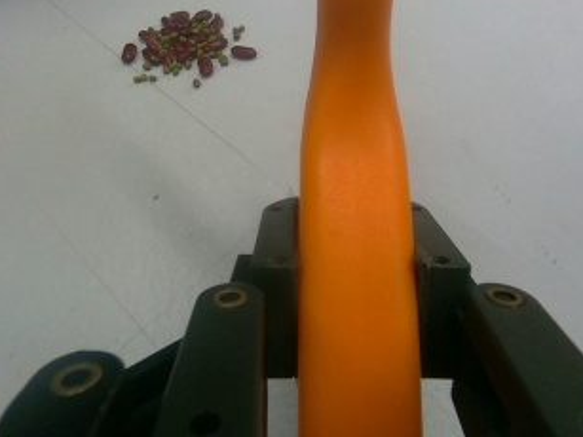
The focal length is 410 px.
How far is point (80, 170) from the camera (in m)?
0.219
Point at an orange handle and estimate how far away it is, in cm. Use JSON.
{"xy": [359, 348], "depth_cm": 7.4}
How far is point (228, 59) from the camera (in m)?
0.259
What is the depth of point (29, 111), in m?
0.241
